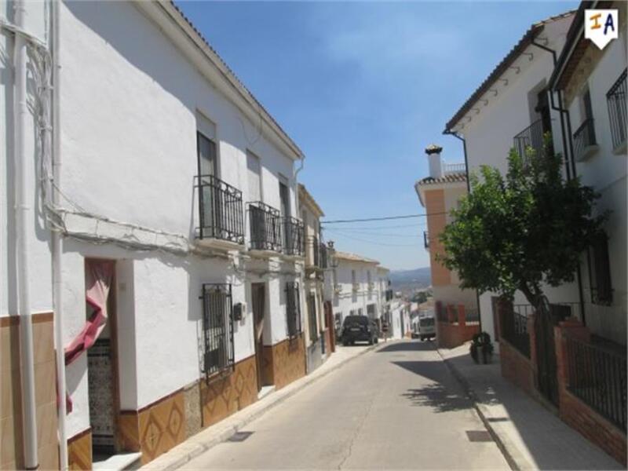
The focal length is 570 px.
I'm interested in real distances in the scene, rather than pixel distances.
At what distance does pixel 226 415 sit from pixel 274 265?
4592mm

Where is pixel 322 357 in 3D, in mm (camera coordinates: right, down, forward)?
(299, 4430, 20812)

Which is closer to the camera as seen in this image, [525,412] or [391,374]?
[525,412]

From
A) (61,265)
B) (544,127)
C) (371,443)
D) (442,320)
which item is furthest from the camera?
(442,320)

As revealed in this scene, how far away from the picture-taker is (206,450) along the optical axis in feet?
25.5

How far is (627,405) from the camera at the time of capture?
5473mm

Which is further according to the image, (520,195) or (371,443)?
(520,195)

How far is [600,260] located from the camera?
33.3ft

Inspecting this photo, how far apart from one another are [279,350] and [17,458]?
31.2 feet

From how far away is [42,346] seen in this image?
5062mm

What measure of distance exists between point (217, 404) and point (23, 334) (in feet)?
16.8

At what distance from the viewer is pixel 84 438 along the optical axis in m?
5.68

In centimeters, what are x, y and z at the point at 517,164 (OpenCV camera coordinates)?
(377, -132, 1062)

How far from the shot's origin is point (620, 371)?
575 centimetres

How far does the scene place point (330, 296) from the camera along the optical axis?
30.2m

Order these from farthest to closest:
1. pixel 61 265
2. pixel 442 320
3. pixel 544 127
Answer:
pixel 442 320, pixel 544 127, pixel 61 265

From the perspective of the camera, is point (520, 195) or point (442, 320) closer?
point (520, 195)

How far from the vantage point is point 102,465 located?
20.4 feet

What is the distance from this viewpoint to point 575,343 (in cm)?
735

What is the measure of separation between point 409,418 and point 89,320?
5465mm

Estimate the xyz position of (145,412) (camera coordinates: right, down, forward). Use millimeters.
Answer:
(-2043, 2147, 6957)

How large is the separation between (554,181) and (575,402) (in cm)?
432

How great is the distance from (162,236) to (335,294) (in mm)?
26597
